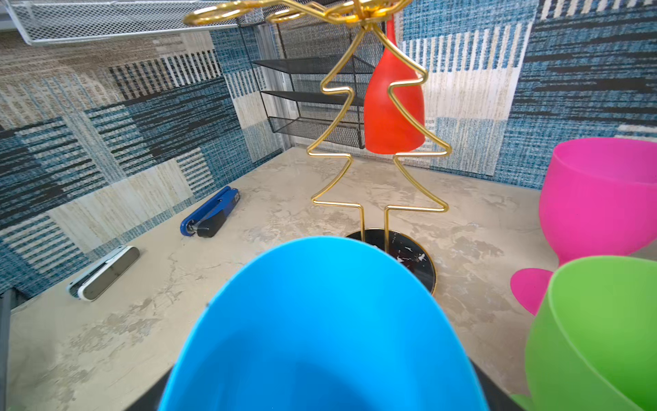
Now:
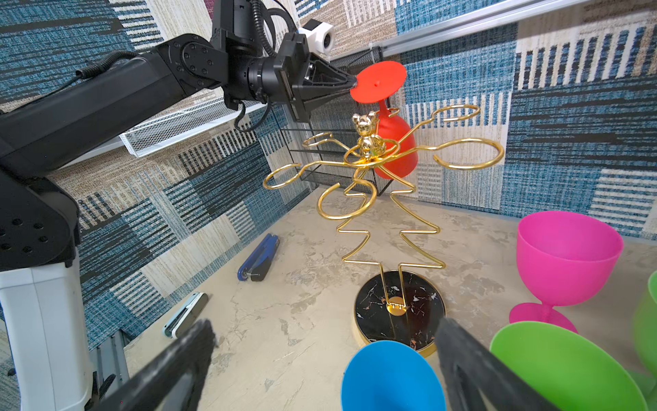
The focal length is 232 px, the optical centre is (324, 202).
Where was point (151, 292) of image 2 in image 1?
[65, 244]
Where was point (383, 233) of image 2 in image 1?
[363, 193]
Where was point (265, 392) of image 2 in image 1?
hidden
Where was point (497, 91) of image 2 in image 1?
[515, 22]
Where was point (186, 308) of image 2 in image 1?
[105, 263]
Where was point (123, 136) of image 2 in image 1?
[13, 11]
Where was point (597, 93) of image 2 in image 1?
[635, 23]
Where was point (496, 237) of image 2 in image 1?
[491, 201]
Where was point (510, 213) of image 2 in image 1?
[504, 180]
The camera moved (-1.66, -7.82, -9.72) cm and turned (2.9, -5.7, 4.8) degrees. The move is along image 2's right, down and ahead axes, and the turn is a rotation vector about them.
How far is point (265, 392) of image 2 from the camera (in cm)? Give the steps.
Same point in image 1: hidden, so can't triangulate
Estimated depth ≈ 37.7 cm
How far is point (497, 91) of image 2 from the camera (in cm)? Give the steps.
Same point in image 1: (515, 22)
Lens distortion: small, but non-square pixels can throw off triangulation
Estimated depth ≈ 45.7 cm
